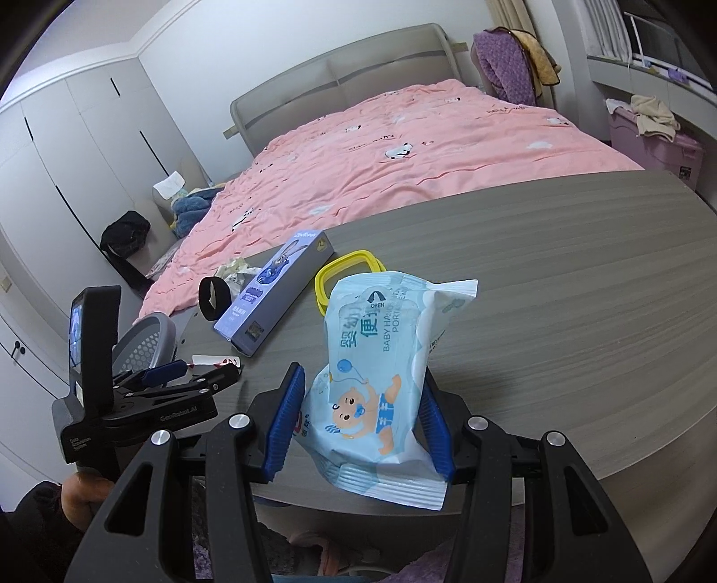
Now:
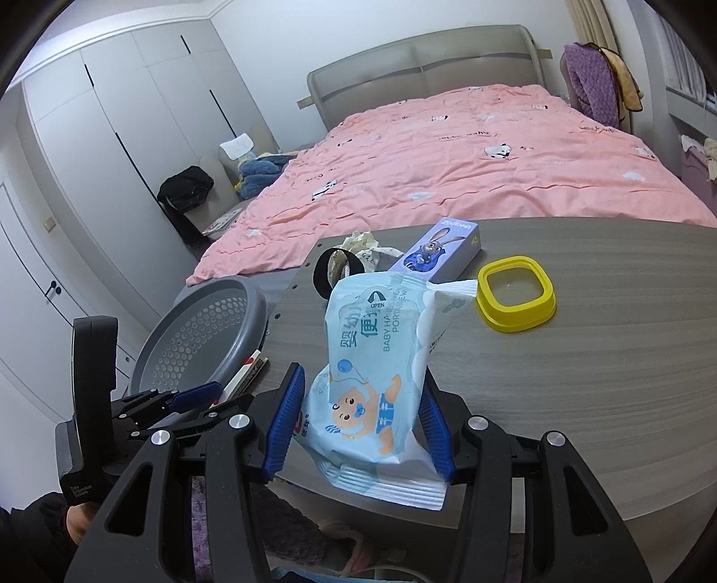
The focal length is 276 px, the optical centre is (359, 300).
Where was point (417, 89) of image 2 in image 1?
[335, 103]
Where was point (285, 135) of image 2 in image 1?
[215, 167]
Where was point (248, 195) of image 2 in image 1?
[183, 233]
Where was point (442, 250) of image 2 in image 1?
[286, 261]
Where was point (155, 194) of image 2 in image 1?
[98, 243]
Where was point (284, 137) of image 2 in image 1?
[215, 170]
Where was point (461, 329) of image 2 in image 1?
[303, 328]
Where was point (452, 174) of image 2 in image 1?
[352, 182]
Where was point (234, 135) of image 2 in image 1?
[166, 174]
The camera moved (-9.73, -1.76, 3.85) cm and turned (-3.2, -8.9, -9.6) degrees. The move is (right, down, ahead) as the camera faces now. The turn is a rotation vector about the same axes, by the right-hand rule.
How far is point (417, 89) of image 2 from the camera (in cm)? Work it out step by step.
Match in image 1: (335, 103)
Lens distortion: too large to triangulate
Estimated depth ~ 160.3 cm
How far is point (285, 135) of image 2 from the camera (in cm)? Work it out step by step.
Match in image 1: (215, 167)
Lens distortion: too large to triangulate
Estimated depth ~ 236.5 cm
